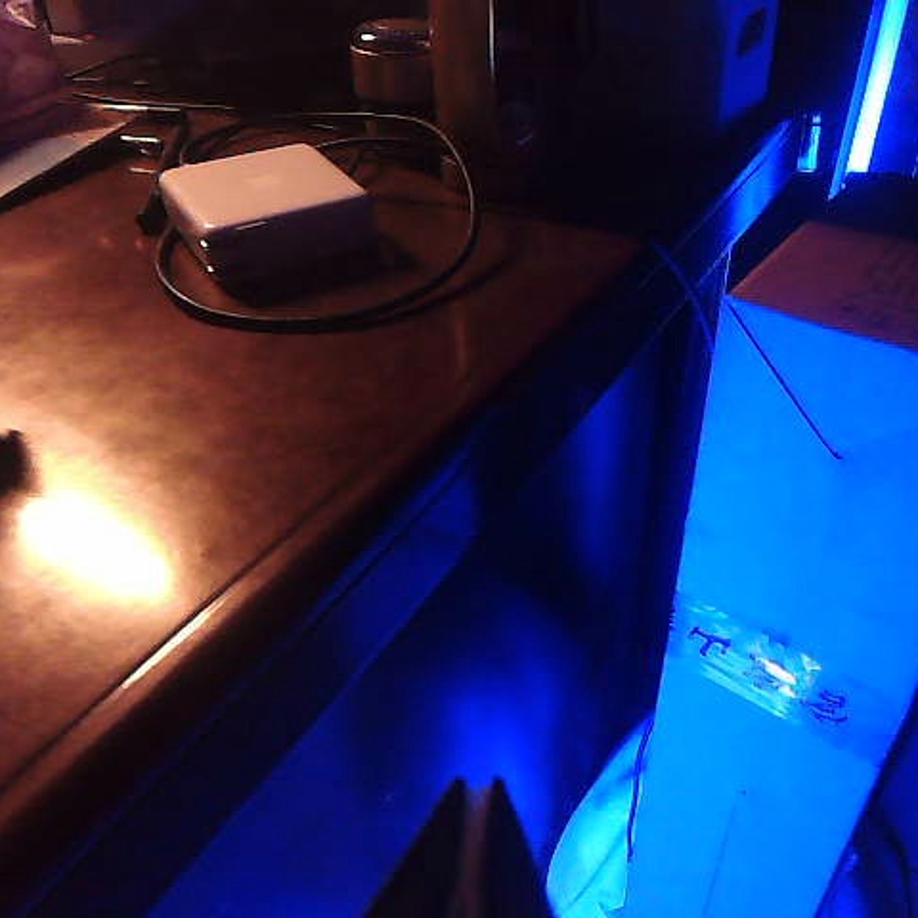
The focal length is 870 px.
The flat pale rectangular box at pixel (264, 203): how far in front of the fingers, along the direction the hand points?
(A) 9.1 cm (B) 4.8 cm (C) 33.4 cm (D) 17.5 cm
(C)
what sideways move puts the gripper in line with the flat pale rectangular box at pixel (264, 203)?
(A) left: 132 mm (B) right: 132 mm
(A)
